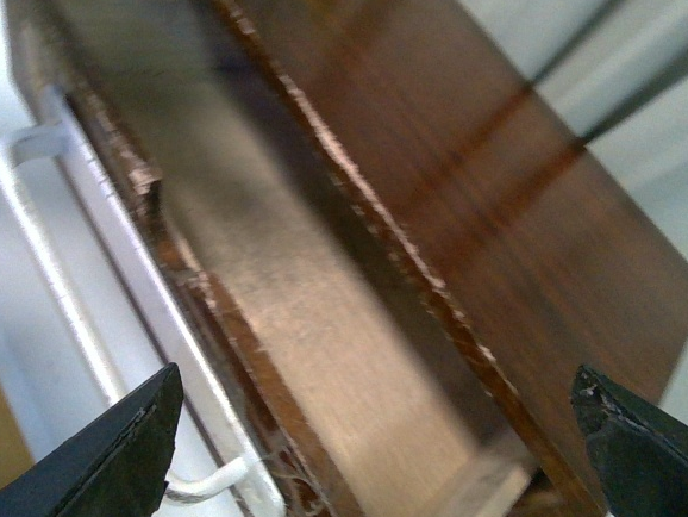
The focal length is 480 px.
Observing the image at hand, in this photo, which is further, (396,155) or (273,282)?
(273,282)

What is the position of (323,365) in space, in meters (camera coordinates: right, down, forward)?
(-0.011, 0.057, 0.250)

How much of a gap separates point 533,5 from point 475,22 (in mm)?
53

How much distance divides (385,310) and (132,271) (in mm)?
152

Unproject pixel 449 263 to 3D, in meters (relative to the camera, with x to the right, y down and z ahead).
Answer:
(0.047, 0.002, 0.213)

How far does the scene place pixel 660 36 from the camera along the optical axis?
375 millimetres

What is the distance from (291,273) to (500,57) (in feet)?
0.960

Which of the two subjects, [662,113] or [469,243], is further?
[662,113]

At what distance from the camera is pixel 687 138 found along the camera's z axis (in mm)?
381

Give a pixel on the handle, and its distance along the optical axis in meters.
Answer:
[57, 290], 0.172 meters

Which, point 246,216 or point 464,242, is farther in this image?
point 246,216

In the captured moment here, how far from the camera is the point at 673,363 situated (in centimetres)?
27.3

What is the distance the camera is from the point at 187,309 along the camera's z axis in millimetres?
177

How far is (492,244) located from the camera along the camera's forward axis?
241 millimetres

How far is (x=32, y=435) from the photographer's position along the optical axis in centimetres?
28.2

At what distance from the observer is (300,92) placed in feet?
0.749

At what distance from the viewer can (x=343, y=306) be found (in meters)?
0.280

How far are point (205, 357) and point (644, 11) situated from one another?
1.407 ft

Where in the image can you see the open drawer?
[295, 325]
